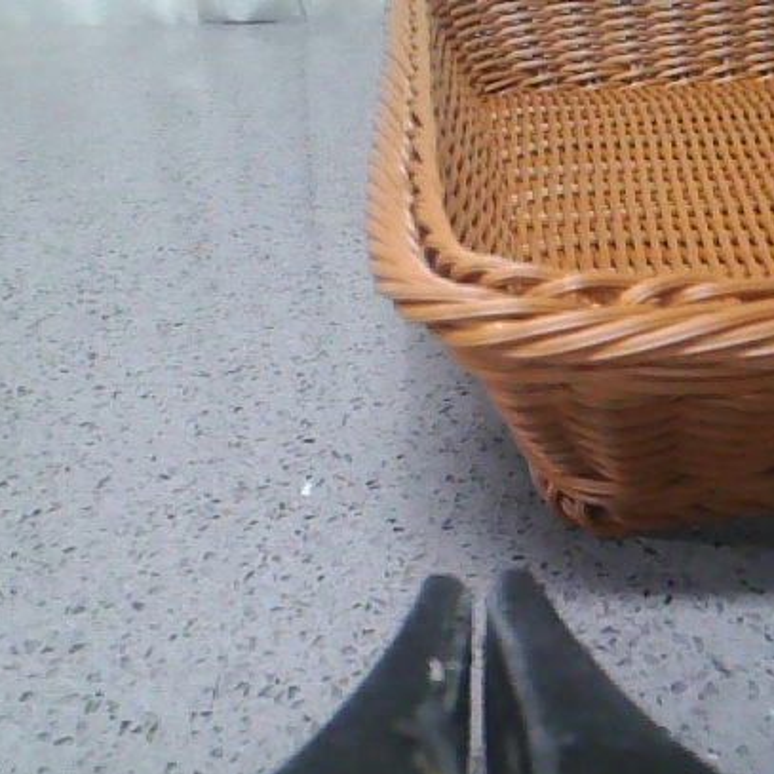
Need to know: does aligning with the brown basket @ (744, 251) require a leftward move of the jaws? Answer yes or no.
No.
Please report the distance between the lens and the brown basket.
Around 11.3 in.
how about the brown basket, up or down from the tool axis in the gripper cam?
Up.
